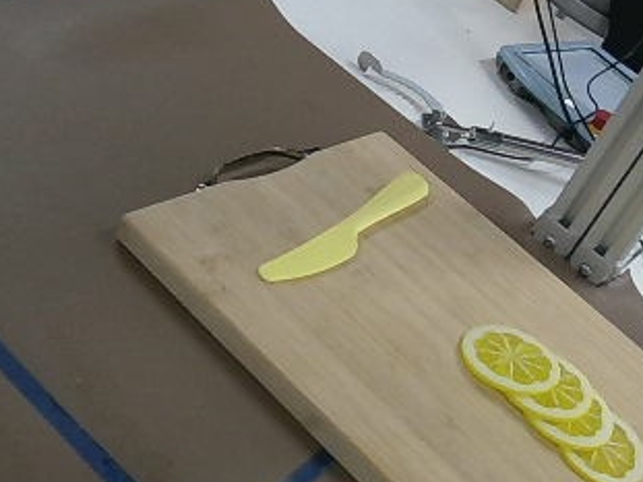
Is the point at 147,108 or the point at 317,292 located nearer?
the point at 317,292

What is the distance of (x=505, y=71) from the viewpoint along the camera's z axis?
1135mm

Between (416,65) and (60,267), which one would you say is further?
(416,65)

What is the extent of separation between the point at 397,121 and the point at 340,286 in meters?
0.240

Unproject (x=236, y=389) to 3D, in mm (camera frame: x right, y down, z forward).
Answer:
(-42, 75, 489)

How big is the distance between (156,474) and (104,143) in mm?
239

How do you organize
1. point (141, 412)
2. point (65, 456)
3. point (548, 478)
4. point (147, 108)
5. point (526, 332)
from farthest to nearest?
point (147, 108), point (526, 332), point (548, 478), point (141, 412), point (65, 456)

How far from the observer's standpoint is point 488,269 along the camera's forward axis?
2.019 ft

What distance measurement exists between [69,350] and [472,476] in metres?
0.206

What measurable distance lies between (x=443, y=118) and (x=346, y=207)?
39.9cm

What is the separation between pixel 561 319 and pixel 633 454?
107 mm

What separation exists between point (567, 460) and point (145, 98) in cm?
35.8

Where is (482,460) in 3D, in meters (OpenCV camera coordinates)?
(0.083, 0.113, 0.486)

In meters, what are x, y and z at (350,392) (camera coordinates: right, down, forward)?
(0.015, 0.077, 0.491)

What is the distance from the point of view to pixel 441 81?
3.512ft

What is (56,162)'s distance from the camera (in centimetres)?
57.1

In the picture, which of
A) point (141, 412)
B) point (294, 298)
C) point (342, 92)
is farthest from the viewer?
point (342, 92)

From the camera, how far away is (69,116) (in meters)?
0.607

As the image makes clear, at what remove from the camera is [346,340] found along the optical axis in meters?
0.519

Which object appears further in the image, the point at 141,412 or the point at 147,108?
the point at 147,108

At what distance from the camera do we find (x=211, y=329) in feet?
1.665

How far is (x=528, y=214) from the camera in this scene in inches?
27.71

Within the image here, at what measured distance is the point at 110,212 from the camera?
21.89 inches
